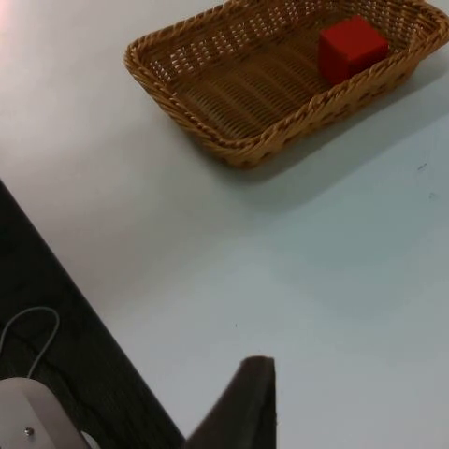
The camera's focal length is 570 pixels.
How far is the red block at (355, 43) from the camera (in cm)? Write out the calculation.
Physical size ≈ 6.4 cm
Endpoints: (319, 63), (377, 32)
Size in pixels = √((377 − 319)² + (63 − 32)²) = 66 px
Depth = focal length × physical size / size in pixels = 570 × 6.4 / 66 = 55.3 cm
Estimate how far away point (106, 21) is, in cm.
69.6
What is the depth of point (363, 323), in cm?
43.5
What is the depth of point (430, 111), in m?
0.583
